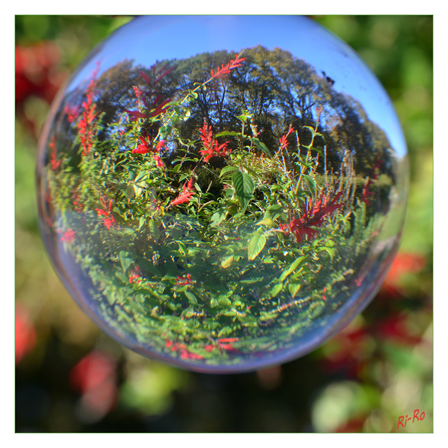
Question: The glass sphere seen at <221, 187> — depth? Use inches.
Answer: 4.7 in

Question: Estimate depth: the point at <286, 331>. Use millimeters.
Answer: 142 mm

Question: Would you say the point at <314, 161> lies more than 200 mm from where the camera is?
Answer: No

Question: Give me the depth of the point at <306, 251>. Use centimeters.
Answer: 12.9 cm

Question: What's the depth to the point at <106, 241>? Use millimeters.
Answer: 131 mm

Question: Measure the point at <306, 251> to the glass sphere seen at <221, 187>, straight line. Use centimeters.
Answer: 2.4 cm

